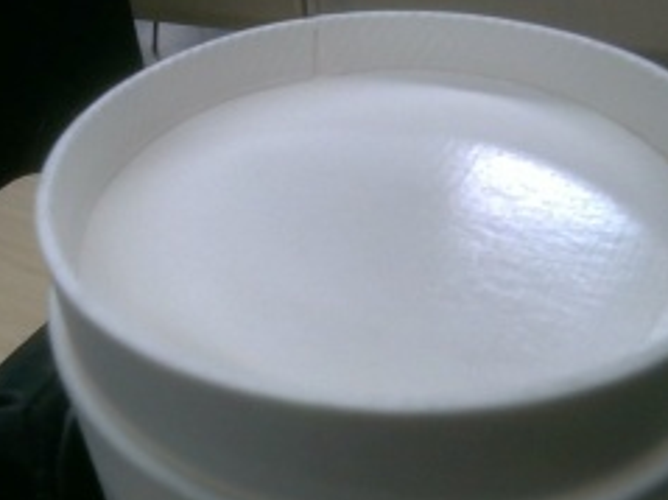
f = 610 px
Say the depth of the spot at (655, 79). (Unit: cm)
Approximately 8.9 centimeters
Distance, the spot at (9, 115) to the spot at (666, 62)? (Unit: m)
Approximately 1.293 meters
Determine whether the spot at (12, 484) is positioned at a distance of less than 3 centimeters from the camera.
Nope
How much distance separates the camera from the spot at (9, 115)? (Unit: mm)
Approximately 926 millimeters
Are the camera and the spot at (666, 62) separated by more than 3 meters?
Nope
